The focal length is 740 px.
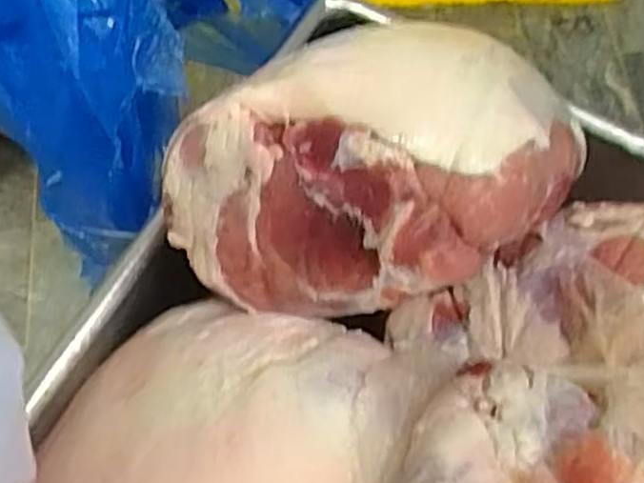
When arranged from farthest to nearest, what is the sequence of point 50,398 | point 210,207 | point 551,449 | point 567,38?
point 567,38 → point 50,398 → point 210,207 → point 551,449

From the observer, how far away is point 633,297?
54.1cm

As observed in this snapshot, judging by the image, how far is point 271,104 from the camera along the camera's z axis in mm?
494

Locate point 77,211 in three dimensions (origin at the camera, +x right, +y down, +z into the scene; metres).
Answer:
(-0.298, -0.036, 0.900)

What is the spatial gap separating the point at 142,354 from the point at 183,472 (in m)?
0.136

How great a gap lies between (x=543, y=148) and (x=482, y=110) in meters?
0.053

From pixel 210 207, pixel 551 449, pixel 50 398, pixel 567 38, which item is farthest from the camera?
pixel 567 38

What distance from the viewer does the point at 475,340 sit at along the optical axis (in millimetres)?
588

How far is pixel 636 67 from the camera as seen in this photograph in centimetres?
167.6

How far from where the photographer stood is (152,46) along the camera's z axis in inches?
27.50

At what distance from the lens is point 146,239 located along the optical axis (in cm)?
60.7

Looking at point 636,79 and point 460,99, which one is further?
point 636,79

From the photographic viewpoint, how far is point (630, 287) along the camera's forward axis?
0.544 m

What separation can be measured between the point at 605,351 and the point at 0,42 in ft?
1.937

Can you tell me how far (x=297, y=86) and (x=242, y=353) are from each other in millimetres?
192

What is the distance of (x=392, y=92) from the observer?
47.4 cm

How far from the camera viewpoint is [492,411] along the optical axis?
0.451 m

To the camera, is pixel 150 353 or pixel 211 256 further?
pixel 150 353

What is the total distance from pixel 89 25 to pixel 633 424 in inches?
20.37

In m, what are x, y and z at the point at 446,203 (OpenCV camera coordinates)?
(0.076, -0.023, 0.457)

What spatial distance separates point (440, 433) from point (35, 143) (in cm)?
58.5

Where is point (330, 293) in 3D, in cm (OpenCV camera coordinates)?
(0.5, 3.6, 50.8)

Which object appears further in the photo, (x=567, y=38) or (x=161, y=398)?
(x=567, y=38)
